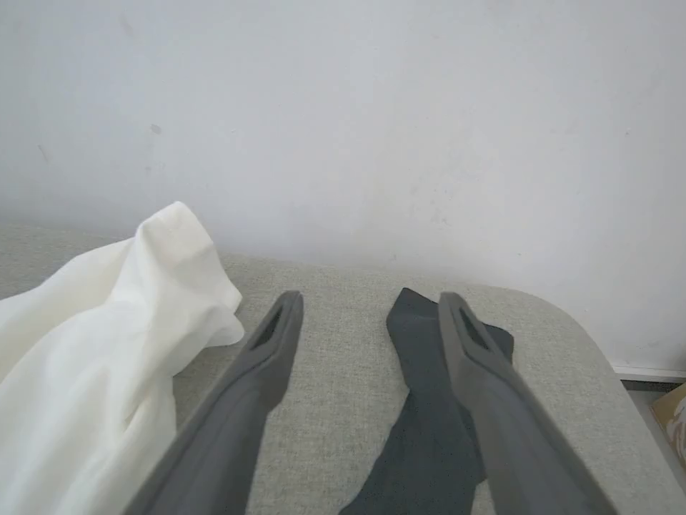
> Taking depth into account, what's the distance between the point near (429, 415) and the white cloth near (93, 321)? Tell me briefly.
0.198 m
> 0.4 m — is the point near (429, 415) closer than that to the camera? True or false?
true
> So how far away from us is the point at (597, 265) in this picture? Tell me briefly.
I'd say 0.451 m.
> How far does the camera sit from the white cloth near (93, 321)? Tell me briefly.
Around 0.195 m.
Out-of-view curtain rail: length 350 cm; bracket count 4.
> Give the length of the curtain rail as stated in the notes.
The curtain rail is 350 cm long.
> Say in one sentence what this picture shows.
Two gripper fingers reach over a grey fabric-like surface where a white cloth and a dark cloth lie in front of a pale wall.
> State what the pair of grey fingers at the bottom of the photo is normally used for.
Gripping and picking up objects
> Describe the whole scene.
A grey, fabric-textured surface with a rounded corner stands against a plain, slightly marked pale wall. A crumpled white cloth lies on the left and a dark piece of cloth lies right of centre, partly behind one of two grey gripper fingers. Part of a brown object shows at the right edge.
